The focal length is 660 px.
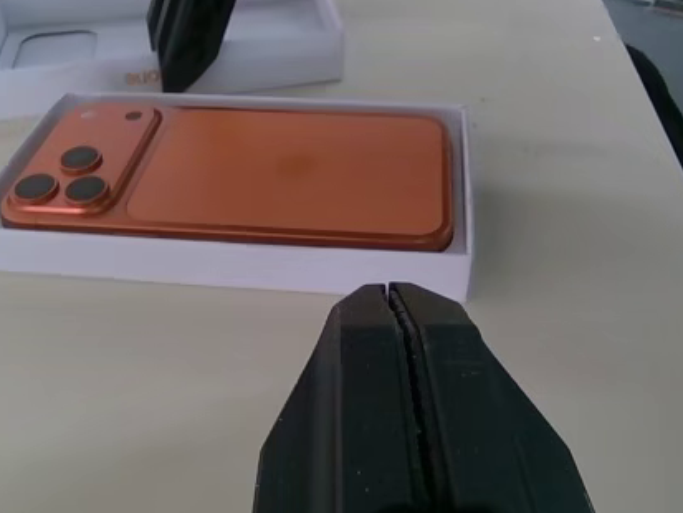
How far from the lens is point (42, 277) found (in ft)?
0.749

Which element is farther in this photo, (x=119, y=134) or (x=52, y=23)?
(x=52, y=23)

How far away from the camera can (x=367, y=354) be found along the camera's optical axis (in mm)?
73

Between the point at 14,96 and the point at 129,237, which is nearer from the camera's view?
the point at 129,237

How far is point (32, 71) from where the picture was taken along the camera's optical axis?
0.944ft

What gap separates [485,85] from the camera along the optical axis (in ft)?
1.030

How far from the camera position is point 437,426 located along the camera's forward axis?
0.212ft

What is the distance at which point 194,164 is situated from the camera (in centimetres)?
24.1

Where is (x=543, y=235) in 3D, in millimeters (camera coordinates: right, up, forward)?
(73, 8, 239)

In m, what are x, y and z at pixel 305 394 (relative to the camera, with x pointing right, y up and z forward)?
(-0.004, -0.015, 0.072)

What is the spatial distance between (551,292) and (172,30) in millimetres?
192

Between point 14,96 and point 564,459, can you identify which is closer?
point 564,459

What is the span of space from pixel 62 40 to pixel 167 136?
14.1 centimetres

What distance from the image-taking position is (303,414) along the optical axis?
2.70 inches

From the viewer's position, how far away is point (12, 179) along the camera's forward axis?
0.789ft

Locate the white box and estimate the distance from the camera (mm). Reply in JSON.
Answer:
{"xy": [209, 262], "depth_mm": 220}

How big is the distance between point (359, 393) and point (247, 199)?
16.6cm

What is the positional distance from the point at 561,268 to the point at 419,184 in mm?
57
